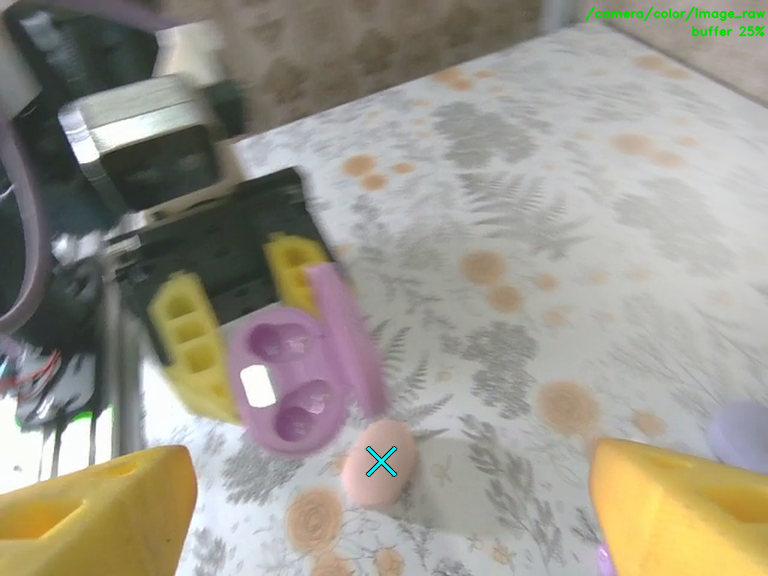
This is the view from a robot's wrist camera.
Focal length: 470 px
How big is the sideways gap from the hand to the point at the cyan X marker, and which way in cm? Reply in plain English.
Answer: Roughly 0.4 centimetres left for the point at the cyan X marker.
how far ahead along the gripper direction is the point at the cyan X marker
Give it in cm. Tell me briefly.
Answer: About 16.1 centimetres.
